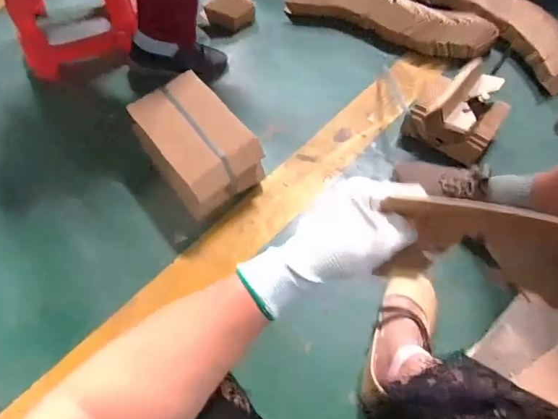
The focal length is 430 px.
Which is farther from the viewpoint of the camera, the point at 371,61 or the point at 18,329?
the point at 371,61

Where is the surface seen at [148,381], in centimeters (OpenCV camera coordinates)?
(-8.8, 11.3, 28.4)

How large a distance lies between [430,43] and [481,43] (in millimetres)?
117

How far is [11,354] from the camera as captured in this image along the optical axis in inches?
29.99

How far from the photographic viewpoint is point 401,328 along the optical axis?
69.1 centimetres

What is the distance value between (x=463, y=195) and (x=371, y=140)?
23.9cm

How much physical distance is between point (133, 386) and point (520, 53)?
115.1cm

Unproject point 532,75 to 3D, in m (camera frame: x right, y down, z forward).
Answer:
(0.611, -0.328, 1.070)

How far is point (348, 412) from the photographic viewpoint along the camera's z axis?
0.716 m

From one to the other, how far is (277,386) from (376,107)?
660mm

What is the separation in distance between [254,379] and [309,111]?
63.5cm

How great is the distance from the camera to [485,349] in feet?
2.101

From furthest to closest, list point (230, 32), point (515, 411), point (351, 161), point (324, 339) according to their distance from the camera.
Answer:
point (230, 32)
point (351, 161)
point (324, 339)
point (515, 411)

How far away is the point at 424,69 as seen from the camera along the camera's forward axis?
107.6cm

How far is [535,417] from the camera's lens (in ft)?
1.219

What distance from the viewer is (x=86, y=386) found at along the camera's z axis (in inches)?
10.34

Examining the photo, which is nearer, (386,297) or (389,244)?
(389,244)

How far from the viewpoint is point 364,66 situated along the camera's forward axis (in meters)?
1.096

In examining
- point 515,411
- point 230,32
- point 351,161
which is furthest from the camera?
point 230,32

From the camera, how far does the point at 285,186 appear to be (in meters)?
0.908

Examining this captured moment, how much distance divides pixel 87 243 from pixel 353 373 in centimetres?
56.2

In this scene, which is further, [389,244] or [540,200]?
[540,200]

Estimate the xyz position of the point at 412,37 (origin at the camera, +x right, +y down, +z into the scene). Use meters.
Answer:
(0.340, -0.444, 1.105)
